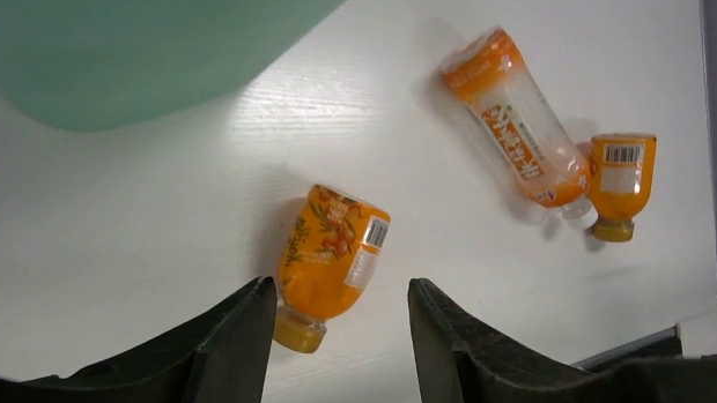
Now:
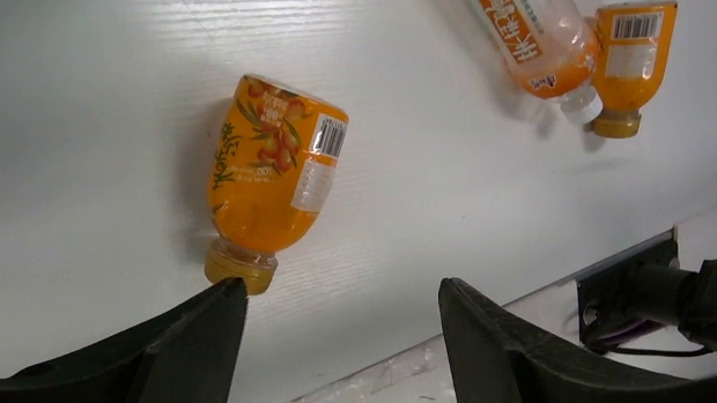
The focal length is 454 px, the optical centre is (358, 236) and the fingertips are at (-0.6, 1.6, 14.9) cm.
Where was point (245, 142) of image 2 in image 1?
[313, 233]
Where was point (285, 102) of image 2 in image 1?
[346, 206]
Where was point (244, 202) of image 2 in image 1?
[308, 278]
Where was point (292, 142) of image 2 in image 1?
[349, 235]
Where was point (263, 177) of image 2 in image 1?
[324, 259]
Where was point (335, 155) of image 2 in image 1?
[380, 246]
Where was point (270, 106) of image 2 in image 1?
[335, 208]
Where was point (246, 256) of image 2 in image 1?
[304, 321]
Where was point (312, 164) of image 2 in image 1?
[363, 252]
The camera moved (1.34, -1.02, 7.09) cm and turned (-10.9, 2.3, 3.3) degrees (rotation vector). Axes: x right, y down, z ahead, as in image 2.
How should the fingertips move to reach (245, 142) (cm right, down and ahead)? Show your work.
In image 1: (313, 233)
Lens distortion: small
With the camera's turn undone = (313, 233) rotated by (10.9, -2.3, -3.3) degrees = (291, 148)
Parallax in x = 291 - 245 = 46 px
Pixels from centre = 291 - 358 = -67 px
Depth = (focal length × move right - pixels from centre × move ahead) / parallax = (454 × 1.34 - (-67) × 7.09) / 46 = (608.36 - (-475.03)) / 46 = 1083.39 / 46 = 23.6 cm
Right of the camera = (x - centre x) × depth / focal length = (245 - 358) × 23.6 / 454 = -5.9 cm
Down from the camera = (y - centre y) × depth / focal length = (142 - 236) × 23.6 / 454 = -4.9 cm
Offset = (right, down, depth) - fingertips = (-5.9, -4.9, 23.6) - (-0.6, 1.6, 14.9) = (-5.3, -6.5, 8.7) cm
Between the fingers? no
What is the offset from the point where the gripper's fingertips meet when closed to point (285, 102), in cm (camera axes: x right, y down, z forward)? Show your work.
In image 1: (346, 206)
Lens distortion: small
With the camera's turn undone = (346, 206) rotated by (10.9, -2.3, -3.3) degrees = (323, 118)
Parallax in x = 323 - 285 = 38 px
Pixels from centre = 323 - 358 = -35 px
Depth = (focal length × move right - pixels from centre × move ahead) / parallax = (454 × 1.34 - (-35) × 7.09) / 38 = (608.36 - (-248.15)) / 38 = 856.51 / 38 = 22.5 cm
Right of the camera = (x - centre x) × depth / focal length = (285 - 358) × 22.5 / 454 = -3.6 cm
Down from the camera = (y - centre y) × depth / focal length = (102 - 236) × 22.5 / 454 = -6.6 cm
Offset = (right, down, depth) - fingertips = (-3.6, -6.6, 22.5) - (-0.6, 1.6, 14.9) = (-3.0, -8.2, 7.6) cm
Between the fingers? no
